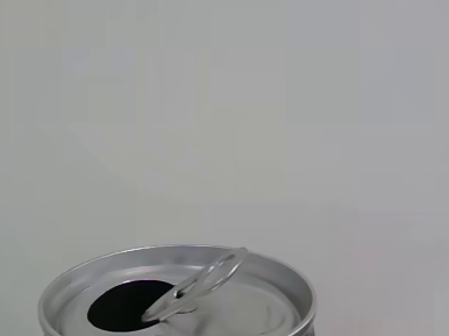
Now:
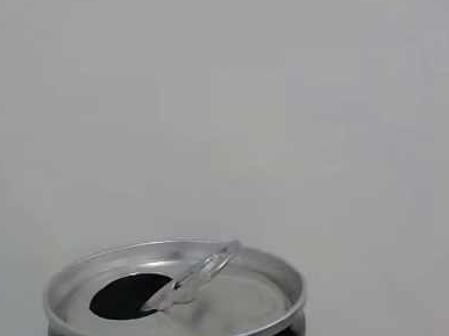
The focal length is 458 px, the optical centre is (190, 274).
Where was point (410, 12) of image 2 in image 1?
[295, 141]
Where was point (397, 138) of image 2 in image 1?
[288, 205]
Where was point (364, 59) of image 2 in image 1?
[272, 162]
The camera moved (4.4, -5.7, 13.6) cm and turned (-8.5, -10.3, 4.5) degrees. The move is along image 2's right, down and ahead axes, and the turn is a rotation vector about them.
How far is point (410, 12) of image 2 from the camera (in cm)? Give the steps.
In image 1: (295, 141)
Lens distortion: small
With the camera's turn undone = (295, 141) rotated by (8.5, 10.3, -4.5) degrees = (381, 40)
Disparity in x = 381 - 410 = -29 px
Pixels from centre = 381 - 190 = 191 px
Depth = (focal length * move right - pixels from centre * move ahead) / disparity = (458 * 4.4 - 191 * 13.6) / (-29) = (2015.2 - 2597.6) / (-29) = -582.4 / (-29) = 20.1 cm
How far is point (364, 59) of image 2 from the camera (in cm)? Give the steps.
In image 1: (272, 162)
Lens distortion: small
With the camera's turn undone = (272, 162) rotated by (8.5, 10.3, -4.5) degrees = (355, 68)
Disparity in x = 355 - 364 = -9 px, too small to triangulate
Estimated depth: about 19.3 cm
